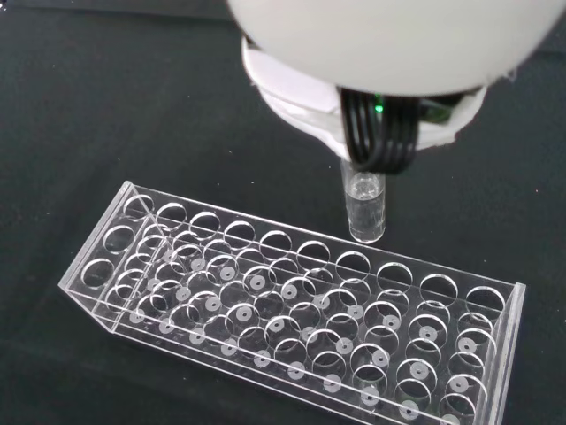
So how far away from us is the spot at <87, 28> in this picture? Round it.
It's roughly 0.56 m from the lens.
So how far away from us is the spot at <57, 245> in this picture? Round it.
It's roughly 0.42 m from the lens.
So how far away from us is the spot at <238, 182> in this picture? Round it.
It's roughly 0.43 m from the lens.
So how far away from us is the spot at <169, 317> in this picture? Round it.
It's roughly 0.37 m from the lens.
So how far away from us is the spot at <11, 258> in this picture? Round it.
It's roughly 0.42 m from the lens.
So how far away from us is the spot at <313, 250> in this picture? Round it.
It's roughly 0.39 m from the lens.
